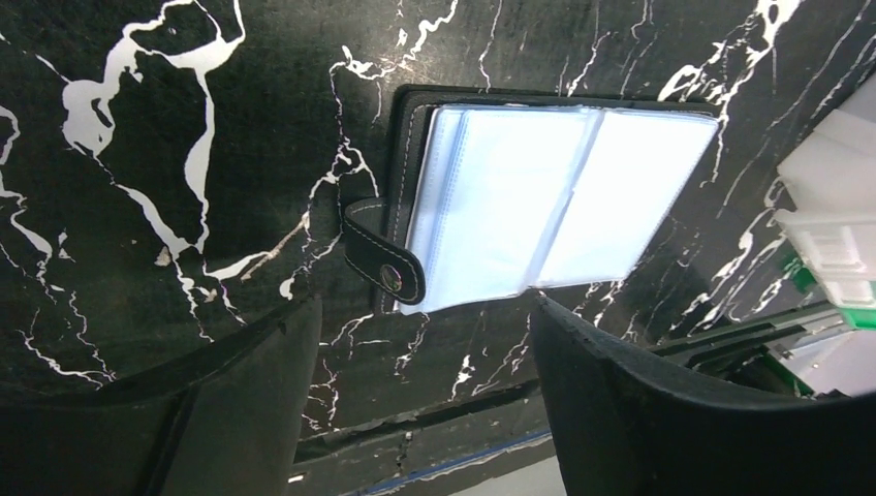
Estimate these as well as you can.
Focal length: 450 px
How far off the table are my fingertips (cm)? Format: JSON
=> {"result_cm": 4.3}
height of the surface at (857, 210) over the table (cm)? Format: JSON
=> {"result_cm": 4.9}
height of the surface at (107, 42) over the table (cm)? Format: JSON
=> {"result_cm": 0.0}
